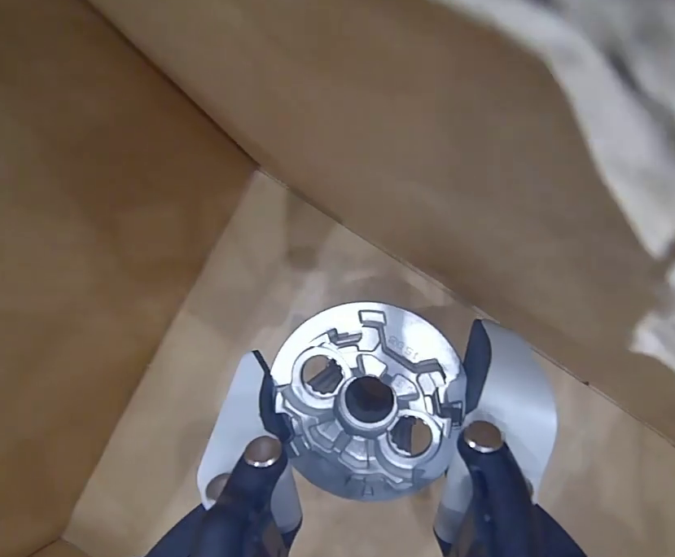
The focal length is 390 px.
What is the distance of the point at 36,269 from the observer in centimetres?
14.4

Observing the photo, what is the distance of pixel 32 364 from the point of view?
15.8 cm

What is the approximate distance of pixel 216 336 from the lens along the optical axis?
0.20 m

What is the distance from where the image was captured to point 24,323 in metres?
0.15

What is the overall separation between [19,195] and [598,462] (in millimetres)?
239

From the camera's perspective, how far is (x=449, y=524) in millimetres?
80

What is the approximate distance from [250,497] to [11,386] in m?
0.13

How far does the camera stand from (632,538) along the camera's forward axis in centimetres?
14.7

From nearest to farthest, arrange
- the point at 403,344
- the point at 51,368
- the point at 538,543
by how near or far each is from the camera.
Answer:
the point at 538,543 → the point at 403,344 → the point at 51,368

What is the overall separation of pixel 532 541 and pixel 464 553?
1.4cm

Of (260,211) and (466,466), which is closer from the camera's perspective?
(466,466)

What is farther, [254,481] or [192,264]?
[192,264]

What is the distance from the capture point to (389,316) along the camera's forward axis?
4.37 inches

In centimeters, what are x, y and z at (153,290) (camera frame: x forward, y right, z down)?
(19.2, -8.5, 0.7)

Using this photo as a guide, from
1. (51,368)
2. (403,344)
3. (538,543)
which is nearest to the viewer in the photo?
(538,543)

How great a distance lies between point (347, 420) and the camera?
107 mm

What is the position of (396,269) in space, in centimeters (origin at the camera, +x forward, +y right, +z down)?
(17.8, 2.6, -0.3)

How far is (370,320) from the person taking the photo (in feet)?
0.37

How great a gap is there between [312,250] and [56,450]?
15.1 cm

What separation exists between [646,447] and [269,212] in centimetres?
20.4

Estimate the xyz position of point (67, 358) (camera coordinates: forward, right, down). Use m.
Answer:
(0.171, -0.113, 0.034)

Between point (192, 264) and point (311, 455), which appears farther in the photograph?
point (192, 264)
